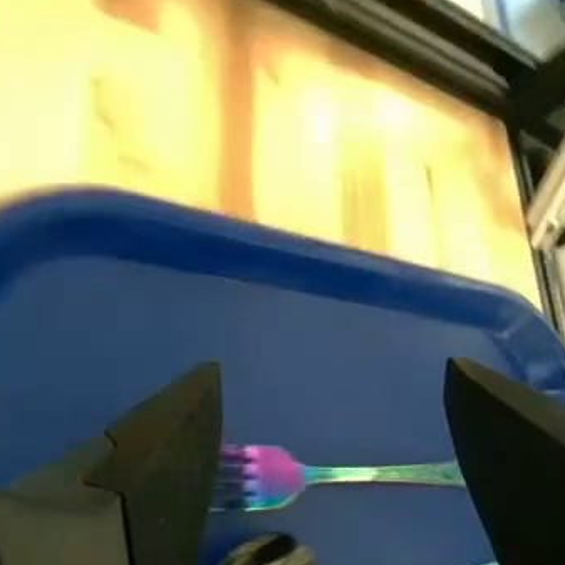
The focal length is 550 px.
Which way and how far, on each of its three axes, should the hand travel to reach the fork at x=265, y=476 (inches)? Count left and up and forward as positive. (0.7, -3.5, 3.2)
